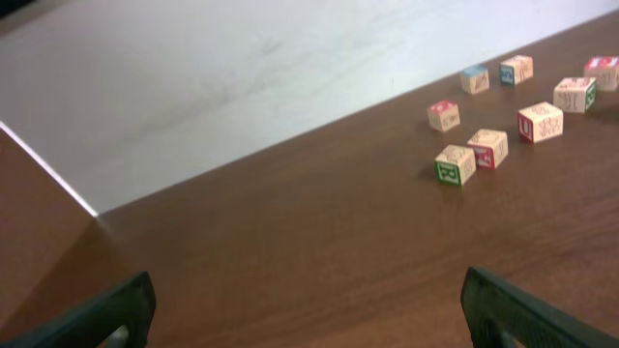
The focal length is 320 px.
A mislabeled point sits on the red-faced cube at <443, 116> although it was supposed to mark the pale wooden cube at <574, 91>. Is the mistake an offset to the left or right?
left

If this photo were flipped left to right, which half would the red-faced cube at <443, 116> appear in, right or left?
left

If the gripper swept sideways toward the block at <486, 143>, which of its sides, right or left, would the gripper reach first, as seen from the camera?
left

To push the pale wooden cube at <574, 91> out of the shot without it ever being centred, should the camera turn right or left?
left

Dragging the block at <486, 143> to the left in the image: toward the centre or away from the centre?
toward the centre

